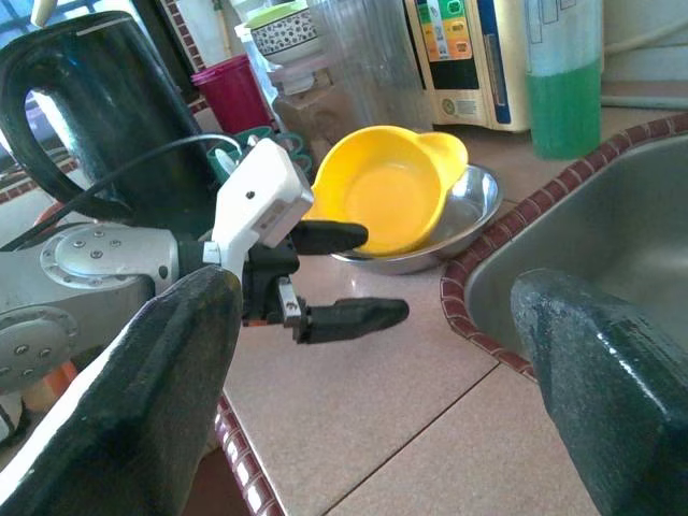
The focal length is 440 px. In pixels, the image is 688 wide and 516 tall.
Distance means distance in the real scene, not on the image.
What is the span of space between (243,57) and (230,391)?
0.60 meters

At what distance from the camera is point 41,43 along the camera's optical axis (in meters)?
0.41

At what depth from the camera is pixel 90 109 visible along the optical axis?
45.8cm

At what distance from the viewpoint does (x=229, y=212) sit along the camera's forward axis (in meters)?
0.23

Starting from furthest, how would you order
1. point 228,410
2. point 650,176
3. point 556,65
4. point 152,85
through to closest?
point 152,85 > point 650,176 > point 556,65 > point 228,410

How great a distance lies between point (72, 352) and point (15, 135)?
0.30 metres

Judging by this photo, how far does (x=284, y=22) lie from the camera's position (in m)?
0.46

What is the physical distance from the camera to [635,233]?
429mm

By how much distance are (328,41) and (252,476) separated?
40.5cm

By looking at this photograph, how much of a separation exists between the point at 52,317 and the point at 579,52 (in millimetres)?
412

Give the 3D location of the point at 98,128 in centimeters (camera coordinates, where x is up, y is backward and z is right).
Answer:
(13.7, -46.6, -26.6)

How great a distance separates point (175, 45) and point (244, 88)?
226 millimetres

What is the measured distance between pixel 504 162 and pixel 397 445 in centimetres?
31.4

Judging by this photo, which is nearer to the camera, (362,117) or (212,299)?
(212,299)

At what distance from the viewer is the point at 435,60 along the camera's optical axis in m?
0.47

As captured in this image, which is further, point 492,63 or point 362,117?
point 362,117

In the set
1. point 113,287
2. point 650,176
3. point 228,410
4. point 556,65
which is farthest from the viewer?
point 650,176

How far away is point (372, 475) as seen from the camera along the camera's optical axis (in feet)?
0.71

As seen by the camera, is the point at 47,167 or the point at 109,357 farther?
the point at 47,167

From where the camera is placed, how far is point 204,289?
0.270 feet

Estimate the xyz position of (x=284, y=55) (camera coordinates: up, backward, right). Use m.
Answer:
(0.222, -0.479, -0.066)

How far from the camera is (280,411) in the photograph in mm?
274

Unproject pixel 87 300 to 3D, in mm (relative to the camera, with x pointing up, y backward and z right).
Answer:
(-23, -211, -126)
